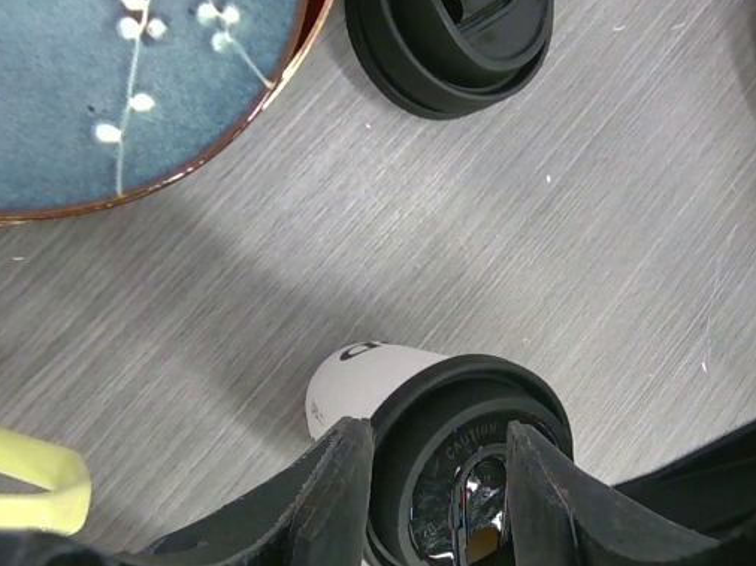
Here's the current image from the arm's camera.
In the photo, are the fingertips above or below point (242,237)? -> below
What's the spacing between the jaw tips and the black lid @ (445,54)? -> 6.5 inches
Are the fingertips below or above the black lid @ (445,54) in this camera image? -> below
